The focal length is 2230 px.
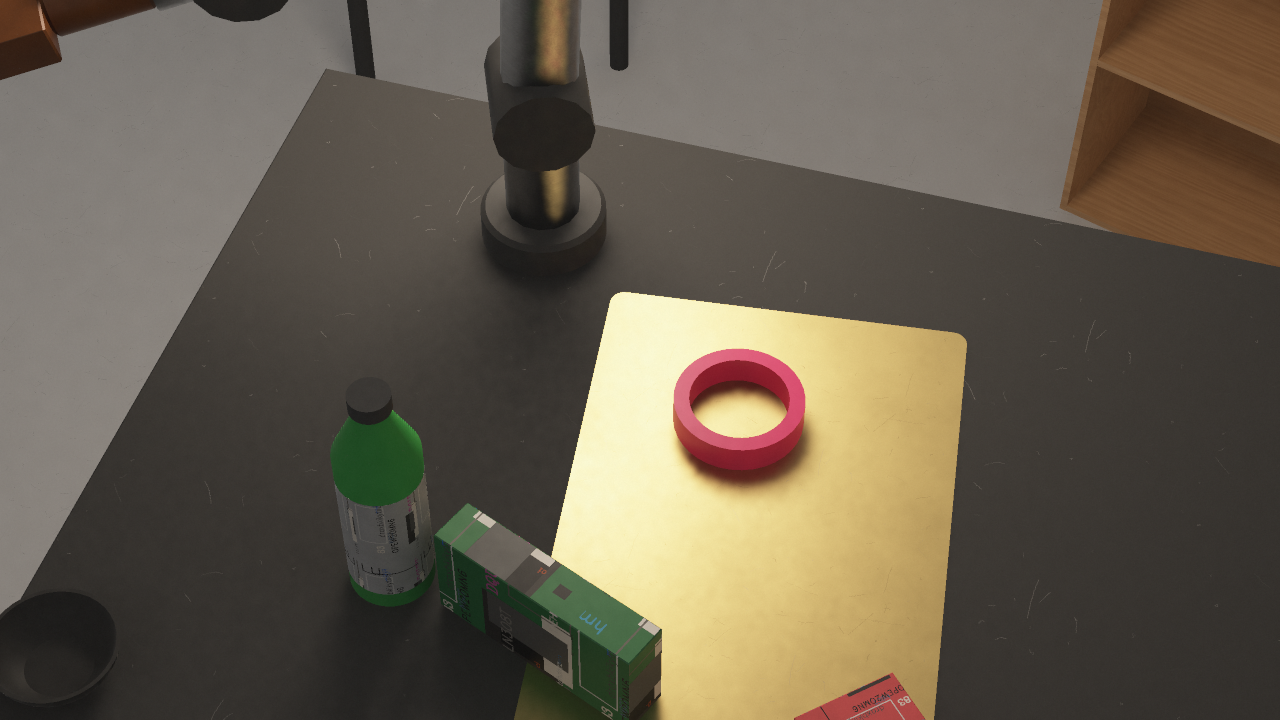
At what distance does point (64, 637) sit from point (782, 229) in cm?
65.8

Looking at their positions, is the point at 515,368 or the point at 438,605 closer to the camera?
the point at 438,605

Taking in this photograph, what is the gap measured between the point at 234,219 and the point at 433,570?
1650mm

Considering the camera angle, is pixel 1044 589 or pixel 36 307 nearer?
pixel 1044 589

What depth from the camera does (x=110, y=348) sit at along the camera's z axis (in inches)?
117.73

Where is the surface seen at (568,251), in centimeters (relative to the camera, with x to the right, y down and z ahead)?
(-5.7, -8.6, 177.1)

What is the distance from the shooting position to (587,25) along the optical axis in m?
3.422

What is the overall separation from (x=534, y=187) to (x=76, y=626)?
0.483 m

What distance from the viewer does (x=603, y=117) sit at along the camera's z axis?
3.288 metres

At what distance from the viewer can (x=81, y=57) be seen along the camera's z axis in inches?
132.63

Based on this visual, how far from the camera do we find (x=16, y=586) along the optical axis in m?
2.738

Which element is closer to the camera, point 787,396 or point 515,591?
point 515,591

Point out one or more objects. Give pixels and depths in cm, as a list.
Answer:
- bottle [382,498]: 148.7 cm

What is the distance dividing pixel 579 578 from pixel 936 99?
1957mm

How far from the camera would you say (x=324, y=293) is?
1.778 m

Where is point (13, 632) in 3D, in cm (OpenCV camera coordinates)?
(-43.5, 18.9, 154.7)

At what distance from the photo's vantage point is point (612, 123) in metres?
3.280

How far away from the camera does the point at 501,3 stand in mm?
1630
